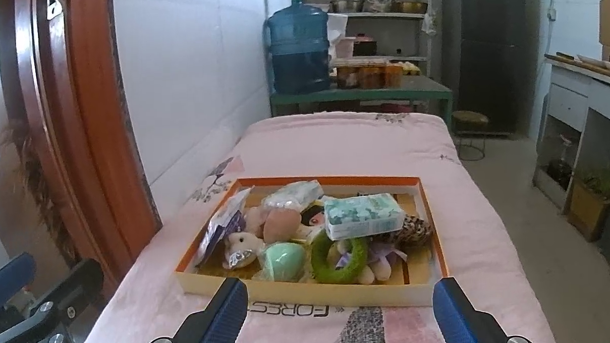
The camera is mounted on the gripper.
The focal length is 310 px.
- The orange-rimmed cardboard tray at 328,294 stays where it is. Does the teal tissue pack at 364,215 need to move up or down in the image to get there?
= down
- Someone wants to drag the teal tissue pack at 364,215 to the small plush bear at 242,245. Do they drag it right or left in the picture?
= left
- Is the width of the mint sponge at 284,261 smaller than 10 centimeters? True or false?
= true
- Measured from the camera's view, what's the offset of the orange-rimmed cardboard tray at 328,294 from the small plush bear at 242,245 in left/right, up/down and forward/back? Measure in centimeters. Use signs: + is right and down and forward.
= (10.2, 4.1, -4.6)
